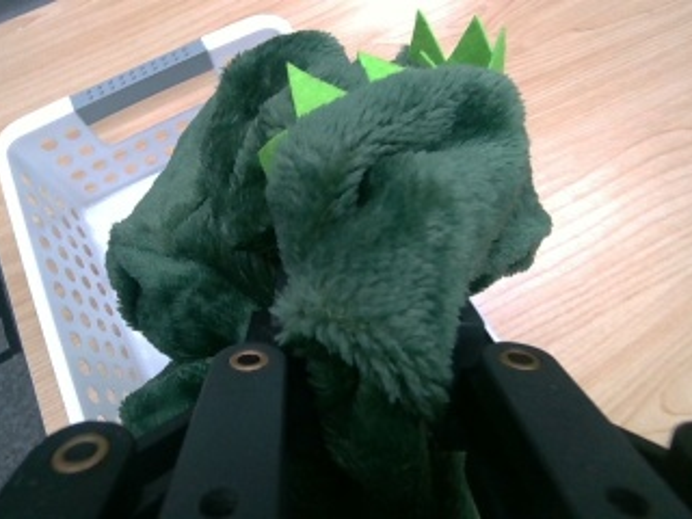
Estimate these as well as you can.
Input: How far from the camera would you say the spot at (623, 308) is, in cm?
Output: 28.0 centimeters, roughly.
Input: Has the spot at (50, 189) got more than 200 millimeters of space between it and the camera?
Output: Yes
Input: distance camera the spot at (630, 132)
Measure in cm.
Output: That's 32.1 centimeters.
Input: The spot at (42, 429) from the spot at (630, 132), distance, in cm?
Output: They're about 97.5 centimeters apart.
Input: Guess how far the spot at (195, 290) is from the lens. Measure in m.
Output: Roughly 0.112 meters.
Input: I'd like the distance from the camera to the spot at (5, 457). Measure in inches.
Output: 31.5 inches or so.
